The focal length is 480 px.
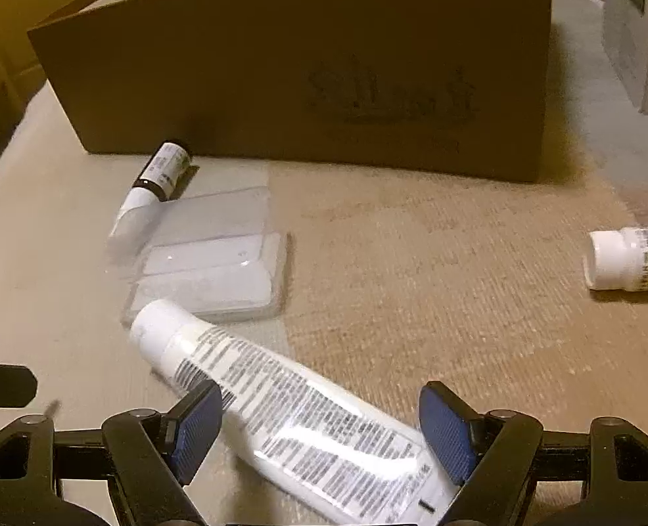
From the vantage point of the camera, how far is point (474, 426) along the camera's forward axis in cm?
9.6

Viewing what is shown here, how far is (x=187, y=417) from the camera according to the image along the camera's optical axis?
10.1 cm

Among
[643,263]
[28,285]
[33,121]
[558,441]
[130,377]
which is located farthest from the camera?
[33,121]

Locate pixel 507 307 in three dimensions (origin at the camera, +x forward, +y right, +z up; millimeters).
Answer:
(196, 77, -18)

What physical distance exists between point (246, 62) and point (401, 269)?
0.14 metres

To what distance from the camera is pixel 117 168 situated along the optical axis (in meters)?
0.34

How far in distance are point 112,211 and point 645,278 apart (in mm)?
304

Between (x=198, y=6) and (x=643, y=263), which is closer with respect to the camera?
(x=643, y=263)

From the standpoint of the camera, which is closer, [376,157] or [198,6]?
[198,6]

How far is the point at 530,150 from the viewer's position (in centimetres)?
23.0

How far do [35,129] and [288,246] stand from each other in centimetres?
37.9

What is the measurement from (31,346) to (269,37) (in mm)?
208

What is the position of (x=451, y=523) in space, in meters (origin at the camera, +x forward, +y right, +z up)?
(0.060, 0.018, -0.036)

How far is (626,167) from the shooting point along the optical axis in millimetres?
240

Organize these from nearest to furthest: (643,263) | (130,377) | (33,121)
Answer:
1. (643,263)
2. (130,377)
3. (33,121)

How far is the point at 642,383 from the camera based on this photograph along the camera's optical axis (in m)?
0.16

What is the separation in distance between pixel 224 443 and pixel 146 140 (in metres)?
0.24

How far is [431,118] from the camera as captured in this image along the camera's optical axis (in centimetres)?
23.8

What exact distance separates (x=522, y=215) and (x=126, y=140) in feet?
0.90

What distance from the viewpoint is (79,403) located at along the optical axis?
0.660ft

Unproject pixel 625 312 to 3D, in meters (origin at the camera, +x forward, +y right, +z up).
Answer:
(0.180, 0.128, -0.020)

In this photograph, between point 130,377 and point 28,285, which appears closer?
point 130,377

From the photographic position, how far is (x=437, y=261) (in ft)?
0.72
